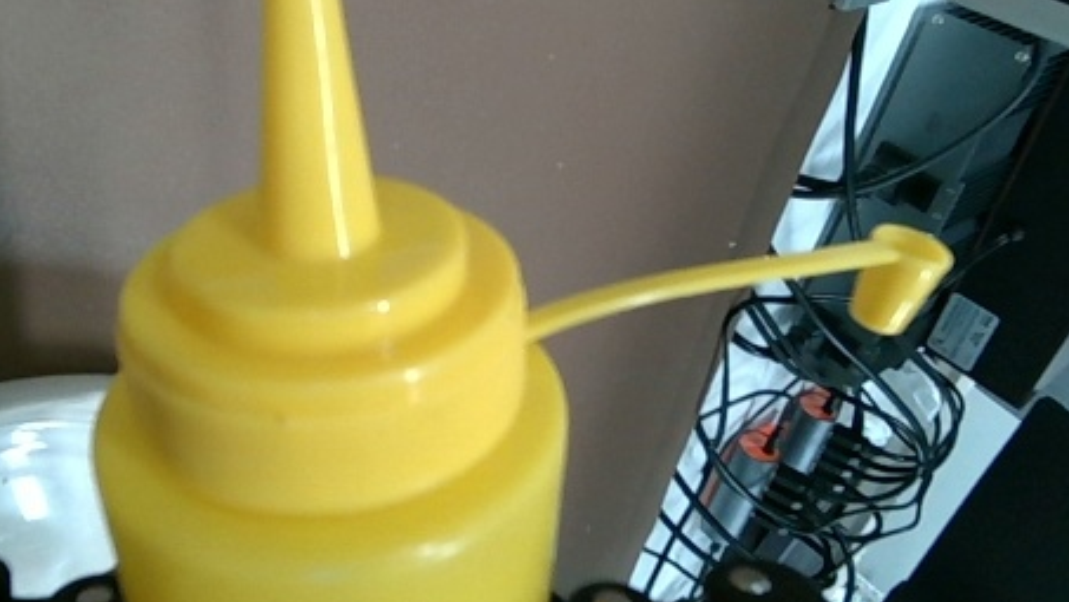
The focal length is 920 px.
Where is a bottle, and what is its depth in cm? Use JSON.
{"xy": [336, 419], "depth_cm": 7.7}
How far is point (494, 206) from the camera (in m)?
0.323
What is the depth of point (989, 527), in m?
0.840
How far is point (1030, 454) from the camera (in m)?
0.809
